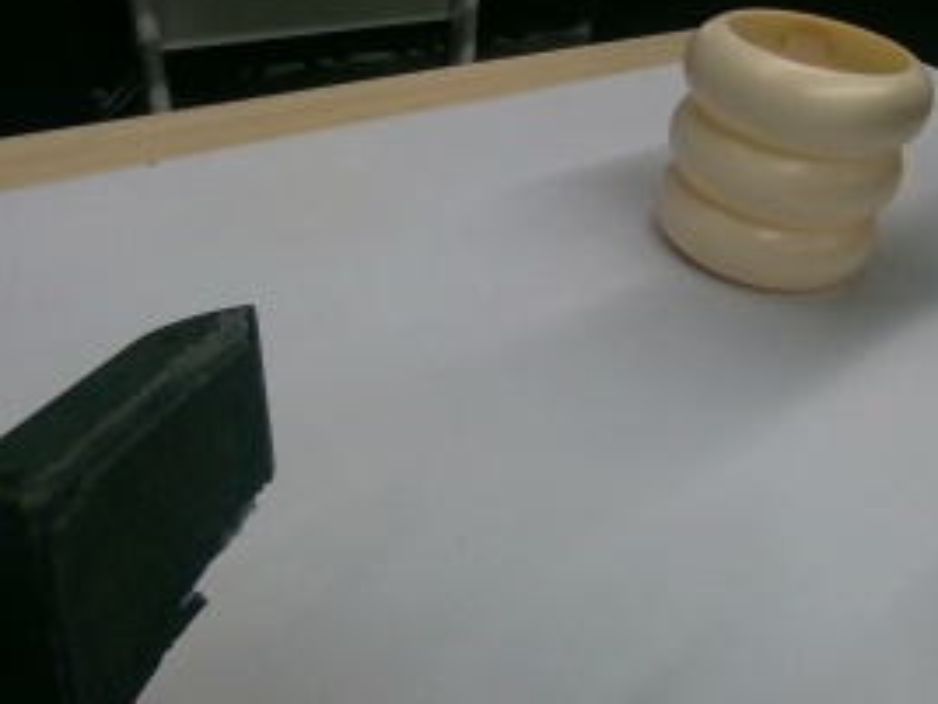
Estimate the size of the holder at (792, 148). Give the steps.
True size ≈ 9.9 cm
Opposite edges: (669, 128), (902, 175)
Size in the image = √((902 − 669)² + (175 − 128)²) = 238 px
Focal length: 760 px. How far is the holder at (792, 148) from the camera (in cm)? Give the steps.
Depth = focal length × true size / size in the image = 760 × 9.9 / 238 = 31.6 cm
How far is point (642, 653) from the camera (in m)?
0.196
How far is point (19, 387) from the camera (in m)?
0.237
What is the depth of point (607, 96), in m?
0.492
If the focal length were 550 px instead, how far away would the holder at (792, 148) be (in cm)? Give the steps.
Depth = focal length × true size / size in the image = 550 × 9.9 / 238 = 22.9 cm
